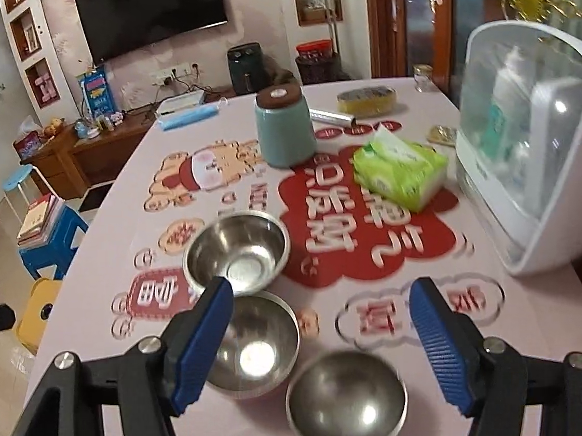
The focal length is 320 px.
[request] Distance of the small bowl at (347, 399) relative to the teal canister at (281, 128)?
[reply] About 45.3 cm
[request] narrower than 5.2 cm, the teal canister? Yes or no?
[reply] No
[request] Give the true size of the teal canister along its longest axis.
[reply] About 16.4 cm
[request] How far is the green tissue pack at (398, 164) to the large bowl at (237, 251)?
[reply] About 28.1 cm
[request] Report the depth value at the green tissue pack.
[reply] About 48.8 cm
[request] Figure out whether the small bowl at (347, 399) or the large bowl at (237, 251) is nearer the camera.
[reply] The small bowl
